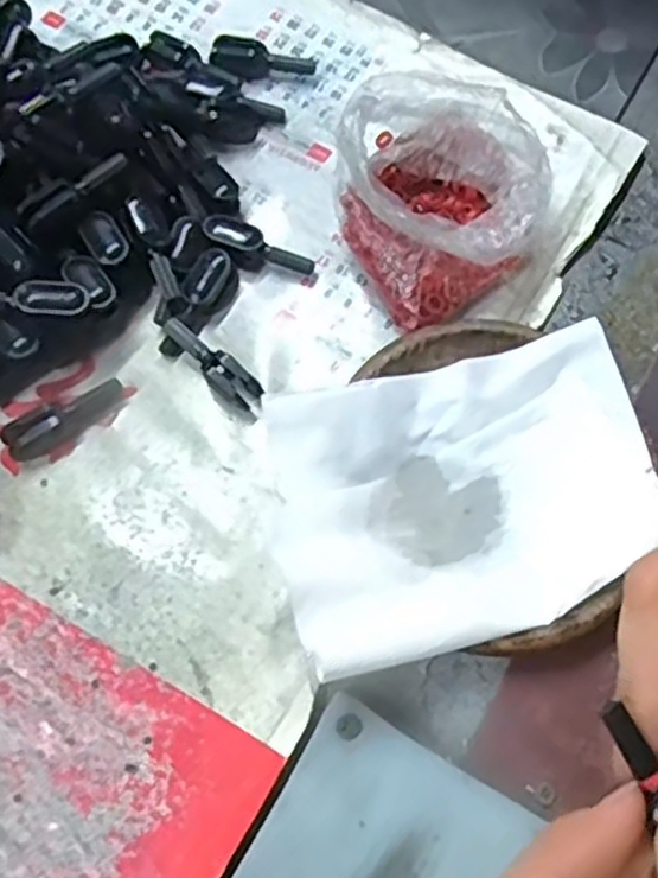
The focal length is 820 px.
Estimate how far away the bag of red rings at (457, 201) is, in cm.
31.0
